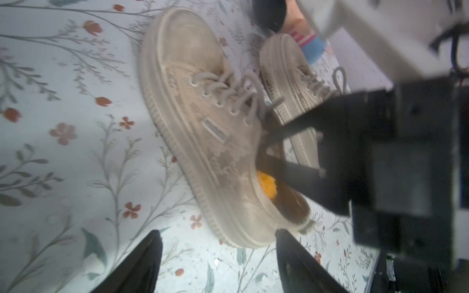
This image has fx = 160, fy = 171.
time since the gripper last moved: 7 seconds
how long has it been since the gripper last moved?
it's been 7 seconds since the gripper last moved.

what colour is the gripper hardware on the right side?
black

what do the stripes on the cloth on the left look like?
it's not striped, it has a floral pattern

Distance between end-effector fingertips and the shoe at pixel column 202, row 101 (centimeters)? Roughly is fine. Number only.
10

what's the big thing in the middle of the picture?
a lace-up shoe

